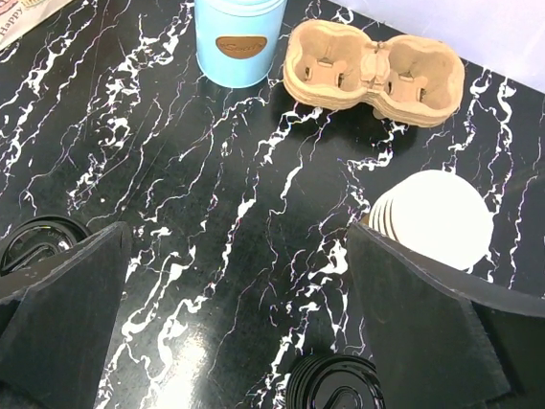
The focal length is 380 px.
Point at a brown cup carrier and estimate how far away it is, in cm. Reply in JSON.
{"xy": [409, 76], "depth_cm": 48.9}
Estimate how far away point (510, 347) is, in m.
0.059
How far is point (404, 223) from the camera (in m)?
0.316
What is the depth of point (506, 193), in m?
0.483
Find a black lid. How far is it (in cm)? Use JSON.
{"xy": [337, 380], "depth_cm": 34.5}
